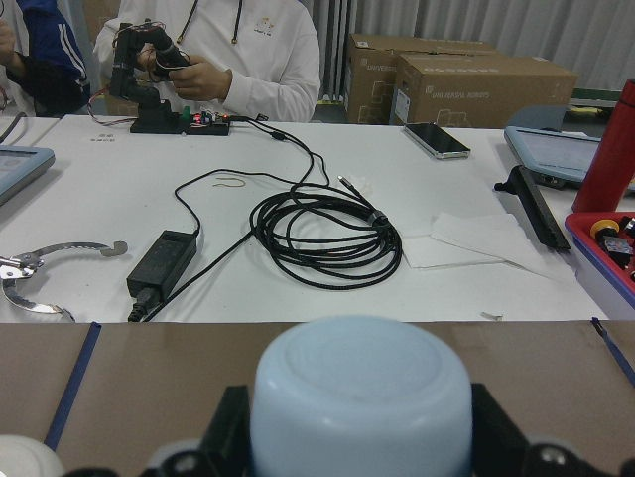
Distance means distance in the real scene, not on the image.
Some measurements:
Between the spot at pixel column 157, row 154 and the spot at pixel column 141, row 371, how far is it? Around 579 millimetres.
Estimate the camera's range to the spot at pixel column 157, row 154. Close to 872 millimetres.
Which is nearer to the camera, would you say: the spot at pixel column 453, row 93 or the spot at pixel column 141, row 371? The spot at pixel column 141, row 371 is closest.
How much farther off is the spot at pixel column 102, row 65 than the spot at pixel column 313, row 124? Something like 239 millimetres.
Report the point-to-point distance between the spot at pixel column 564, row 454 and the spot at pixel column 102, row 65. About 1445 millimetres, straight-line.
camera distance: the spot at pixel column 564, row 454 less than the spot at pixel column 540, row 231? yes
